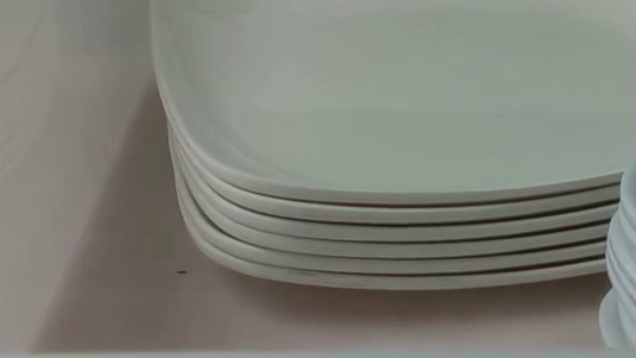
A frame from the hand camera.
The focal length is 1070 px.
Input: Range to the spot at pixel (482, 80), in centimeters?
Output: 46.8 centimeters, roughly.
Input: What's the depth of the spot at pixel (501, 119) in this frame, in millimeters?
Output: Its depth is about 434 millimeters.
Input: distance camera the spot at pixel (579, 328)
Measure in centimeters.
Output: The spot at pixel (579, 328) sits about 38.8 centimeters away.
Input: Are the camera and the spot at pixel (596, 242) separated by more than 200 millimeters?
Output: Yes
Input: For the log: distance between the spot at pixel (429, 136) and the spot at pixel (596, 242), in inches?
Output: Best guess: 3.4 inches.
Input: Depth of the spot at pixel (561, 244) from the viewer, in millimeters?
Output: Around 366 millimeters.
